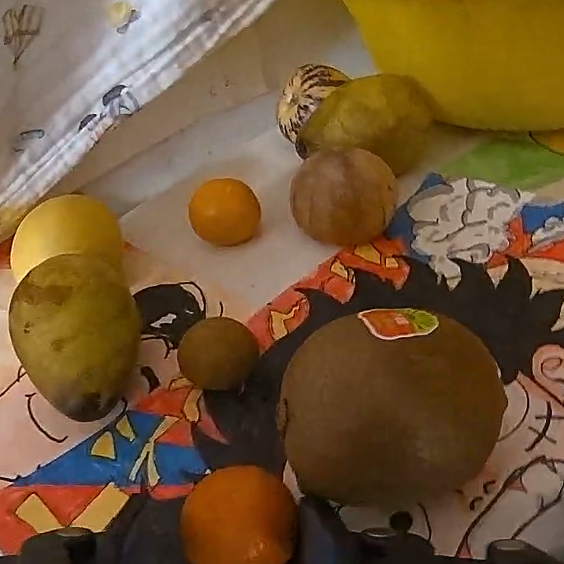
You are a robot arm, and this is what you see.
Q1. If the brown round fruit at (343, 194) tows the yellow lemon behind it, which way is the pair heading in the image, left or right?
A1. right

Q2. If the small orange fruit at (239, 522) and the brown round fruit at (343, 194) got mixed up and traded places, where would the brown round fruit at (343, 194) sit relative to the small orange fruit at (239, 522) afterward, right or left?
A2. left

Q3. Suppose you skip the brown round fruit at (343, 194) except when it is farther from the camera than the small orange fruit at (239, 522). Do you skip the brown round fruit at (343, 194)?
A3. no

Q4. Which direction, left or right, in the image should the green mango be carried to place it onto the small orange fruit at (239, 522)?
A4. right

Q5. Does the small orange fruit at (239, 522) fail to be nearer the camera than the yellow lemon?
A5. no

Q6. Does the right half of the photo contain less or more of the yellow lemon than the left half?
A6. less

